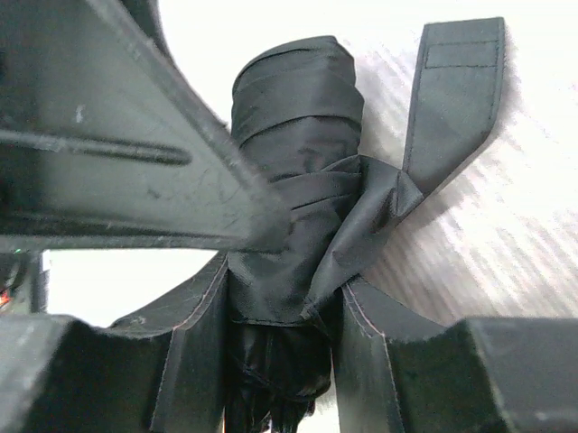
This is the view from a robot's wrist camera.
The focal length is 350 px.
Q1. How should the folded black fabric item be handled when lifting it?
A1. Grip it firmly around its bundled middle rather than pulling on the loose strap.

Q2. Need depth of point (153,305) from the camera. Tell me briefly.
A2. 3.5 in or so.

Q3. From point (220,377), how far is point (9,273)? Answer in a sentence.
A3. The distance is about 13.7 in.

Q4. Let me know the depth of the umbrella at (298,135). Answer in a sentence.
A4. I'd estimate 4.9 in.

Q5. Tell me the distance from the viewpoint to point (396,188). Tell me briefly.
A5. Depth: 4.9 in.

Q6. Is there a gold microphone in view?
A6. No, there isn't one.

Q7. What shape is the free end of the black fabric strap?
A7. Flat with squared-off corners

